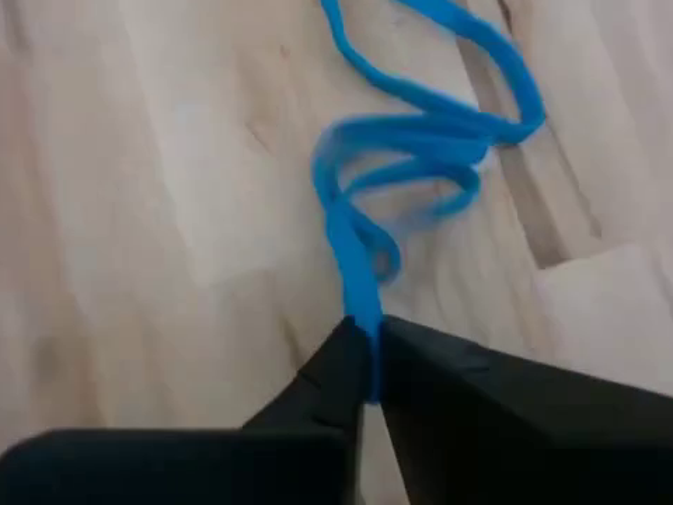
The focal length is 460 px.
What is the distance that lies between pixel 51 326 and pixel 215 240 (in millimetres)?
46

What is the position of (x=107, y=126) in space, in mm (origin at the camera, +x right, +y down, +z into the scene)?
(-62, -34, 121)

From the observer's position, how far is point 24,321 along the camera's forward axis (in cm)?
11.1

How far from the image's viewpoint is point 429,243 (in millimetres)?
124

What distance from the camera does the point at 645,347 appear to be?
0.408 feet

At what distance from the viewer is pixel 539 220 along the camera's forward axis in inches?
5.03

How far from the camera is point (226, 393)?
113mm

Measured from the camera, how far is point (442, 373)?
64 mm

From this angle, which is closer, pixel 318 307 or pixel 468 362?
pixel 468 362

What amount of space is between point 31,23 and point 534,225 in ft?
0.497

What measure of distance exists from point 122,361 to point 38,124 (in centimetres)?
6.8

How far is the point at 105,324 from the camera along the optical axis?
4.45 inches

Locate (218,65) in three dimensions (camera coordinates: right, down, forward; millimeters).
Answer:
(-33, -53, 127)

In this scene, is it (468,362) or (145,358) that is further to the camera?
(145,358)

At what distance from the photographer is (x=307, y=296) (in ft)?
0.389

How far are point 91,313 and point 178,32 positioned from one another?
81mm
